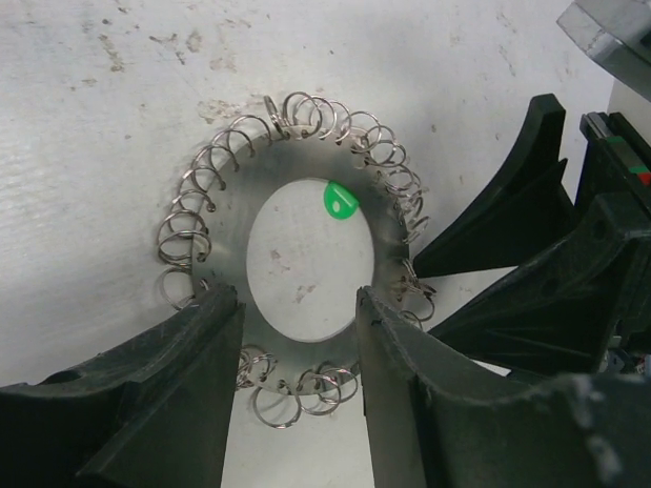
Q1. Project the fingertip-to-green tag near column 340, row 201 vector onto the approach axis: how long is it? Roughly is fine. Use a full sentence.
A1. Counting only the direction the gripper points, the green tag near column 340, row 201 is ahead of the jaw tips by 4 inches.

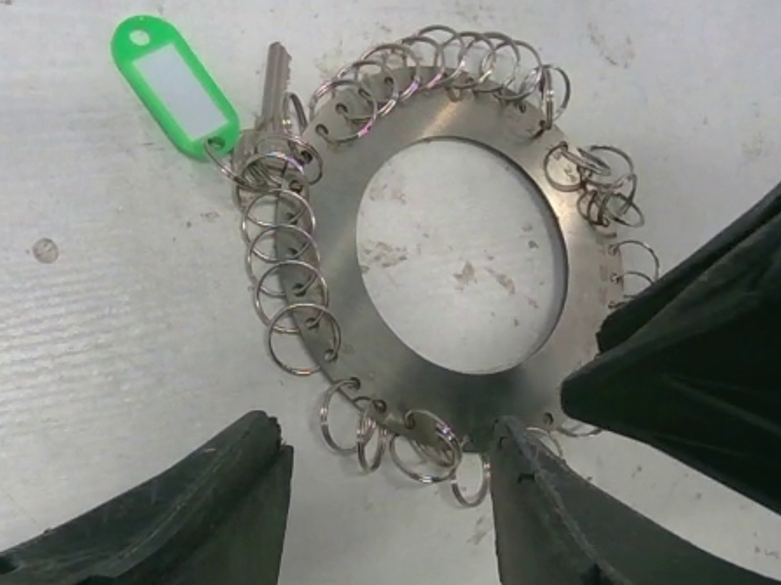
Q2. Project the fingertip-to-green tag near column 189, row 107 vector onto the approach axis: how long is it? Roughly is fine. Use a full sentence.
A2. Counting only the direction the gripper points, the green tag near column 189, row 107 is ahead of the jaw tips by 5 inches.

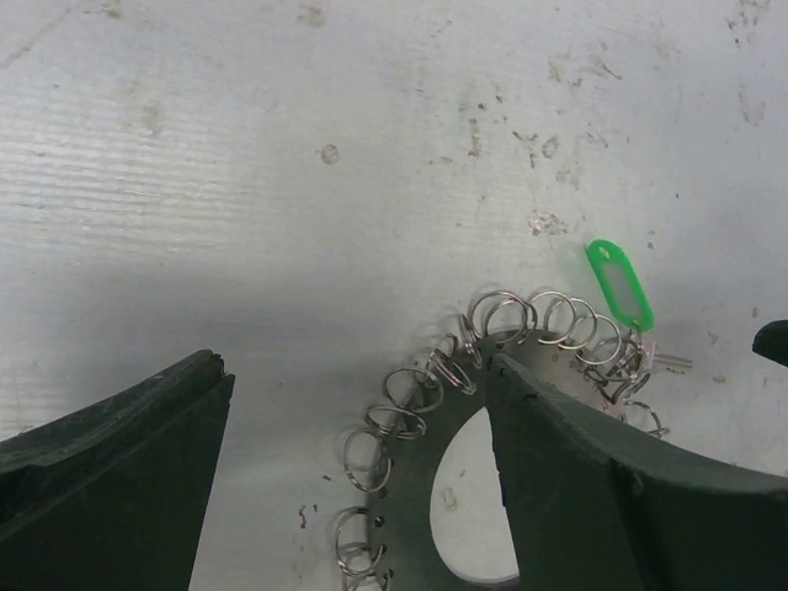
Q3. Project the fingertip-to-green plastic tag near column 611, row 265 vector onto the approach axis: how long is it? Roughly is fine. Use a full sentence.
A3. Counting only the direction the gripper points, the green plastic tag near column 611, row 265 is ahead of the jaw tips by 3 inches.

